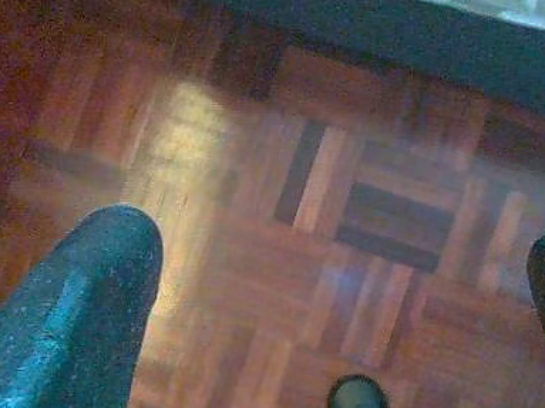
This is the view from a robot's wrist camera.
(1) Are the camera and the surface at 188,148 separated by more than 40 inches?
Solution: No.
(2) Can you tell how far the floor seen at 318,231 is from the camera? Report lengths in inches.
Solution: 26.4
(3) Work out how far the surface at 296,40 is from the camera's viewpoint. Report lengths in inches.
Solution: 26.6
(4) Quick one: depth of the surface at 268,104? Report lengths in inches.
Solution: 26.7
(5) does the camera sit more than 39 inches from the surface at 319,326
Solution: No.
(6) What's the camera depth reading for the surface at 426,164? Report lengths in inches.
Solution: 26.2
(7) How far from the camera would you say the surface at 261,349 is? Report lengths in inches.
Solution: 26.4
